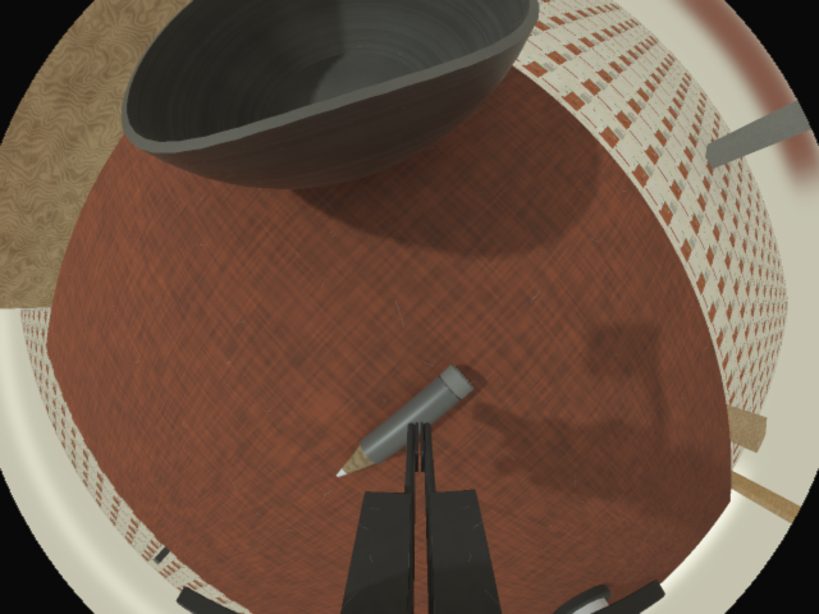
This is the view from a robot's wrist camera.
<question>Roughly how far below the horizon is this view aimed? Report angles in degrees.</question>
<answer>88 deg.</answer>
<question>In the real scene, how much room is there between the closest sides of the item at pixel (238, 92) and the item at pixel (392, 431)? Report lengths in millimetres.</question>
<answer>101 millimeters.</answer>
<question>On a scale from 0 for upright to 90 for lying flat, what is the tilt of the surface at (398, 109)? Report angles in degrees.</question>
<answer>1 deg.</answer>
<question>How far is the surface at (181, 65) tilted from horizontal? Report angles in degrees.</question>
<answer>81 deg.</answer>
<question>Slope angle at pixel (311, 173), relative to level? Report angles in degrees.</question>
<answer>79 deg.</answer>
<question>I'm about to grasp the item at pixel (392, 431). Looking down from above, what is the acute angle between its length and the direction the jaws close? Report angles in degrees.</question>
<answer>41 deg.</answer>
